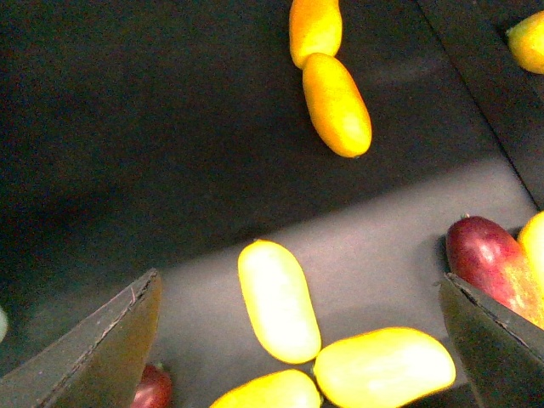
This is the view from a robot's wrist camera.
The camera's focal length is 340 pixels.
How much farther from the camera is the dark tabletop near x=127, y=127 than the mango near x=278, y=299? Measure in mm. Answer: 119
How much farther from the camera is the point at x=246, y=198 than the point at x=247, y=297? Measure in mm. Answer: 69
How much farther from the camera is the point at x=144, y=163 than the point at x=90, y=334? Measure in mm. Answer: 327
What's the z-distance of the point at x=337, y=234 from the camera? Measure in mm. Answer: 358
